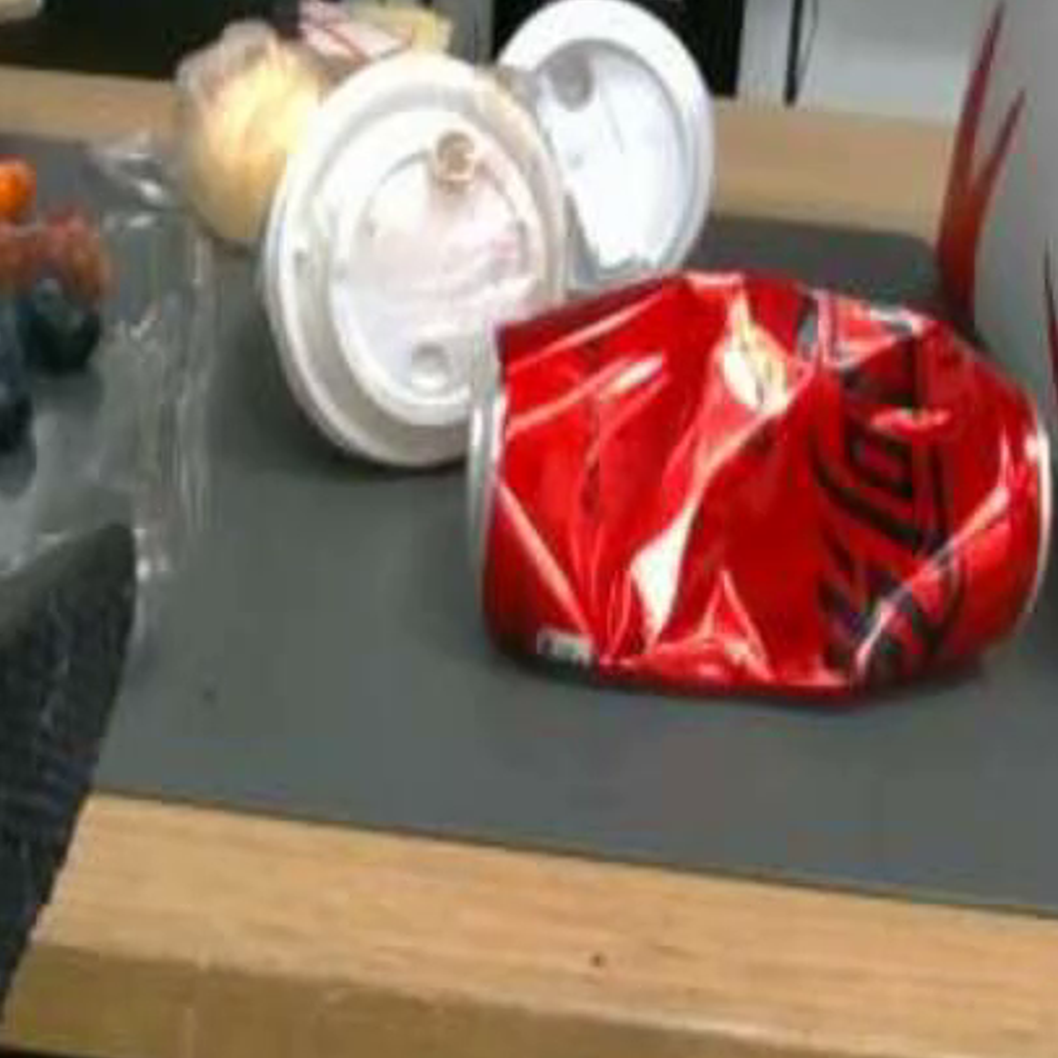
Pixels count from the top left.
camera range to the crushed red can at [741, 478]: 30.7 cm
